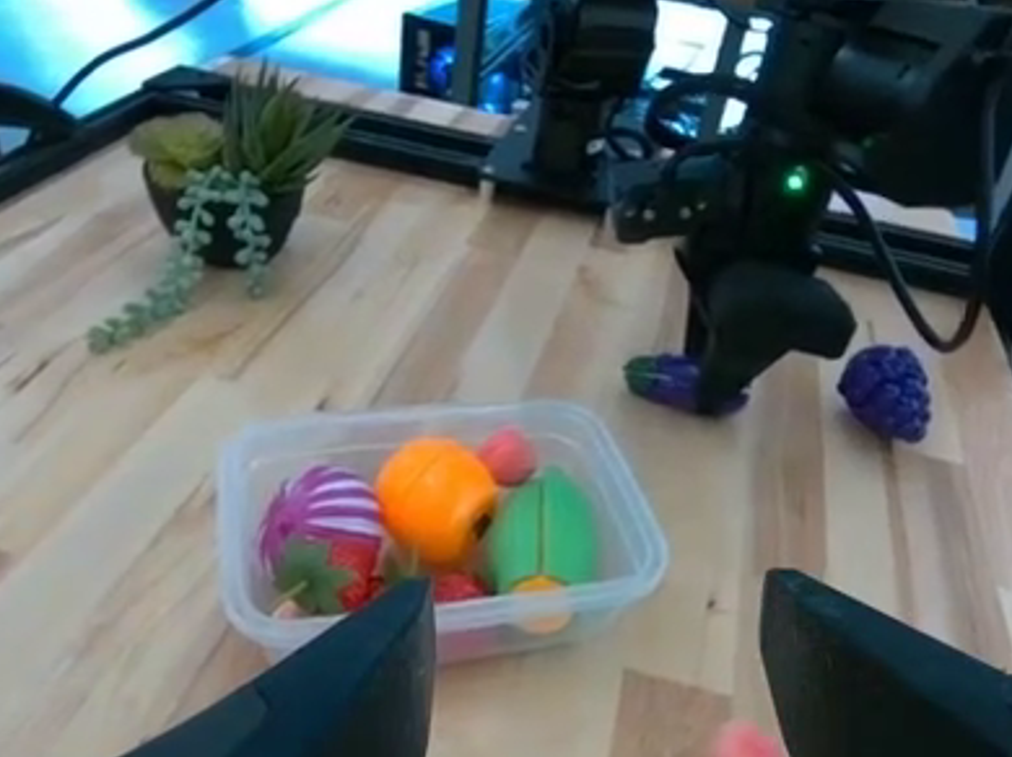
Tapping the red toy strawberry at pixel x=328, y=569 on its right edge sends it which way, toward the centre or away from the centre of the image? away from the centre
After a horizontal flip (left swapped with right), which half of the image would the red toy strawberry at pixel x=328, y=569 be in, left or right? right
